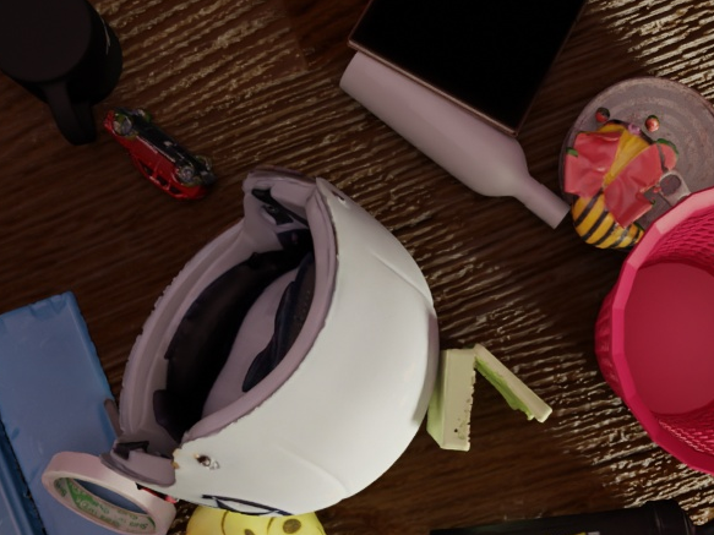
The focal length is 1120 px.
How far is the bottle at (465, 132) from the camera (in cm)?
85.9
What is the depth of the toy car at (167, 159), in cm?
84.8
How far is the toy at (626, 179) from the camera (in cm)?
82.9
